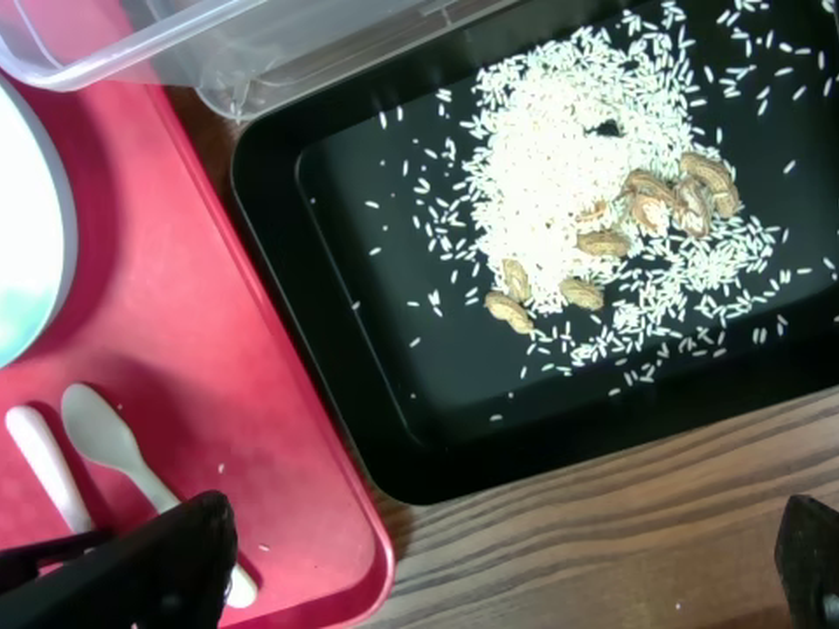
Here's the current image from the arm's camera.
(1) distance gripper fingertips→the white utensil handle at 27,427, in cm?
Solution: 34.2cm.
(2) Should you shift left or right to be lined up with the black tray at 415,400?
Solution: Left.
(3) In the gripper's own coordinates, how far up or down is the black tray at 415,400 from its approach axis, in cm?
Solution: 9.2cm down.
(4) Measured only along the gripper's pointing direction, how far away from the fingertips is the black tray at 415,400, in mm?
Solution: 176mm.
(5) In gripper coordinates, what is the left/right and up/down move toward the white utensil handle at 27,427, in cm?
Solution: 26.5cm left and 11.5cm down.
